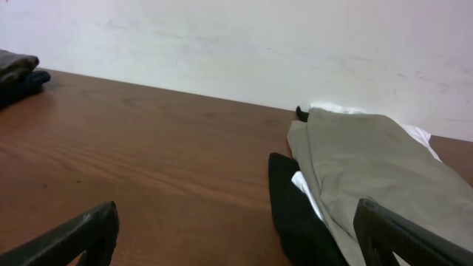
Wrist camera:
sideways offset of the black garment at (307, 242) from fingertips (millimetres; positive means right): 85
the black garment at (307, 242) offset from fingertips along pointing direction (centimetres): 12.8
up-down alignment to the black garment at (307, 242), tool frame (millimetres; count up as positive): -161
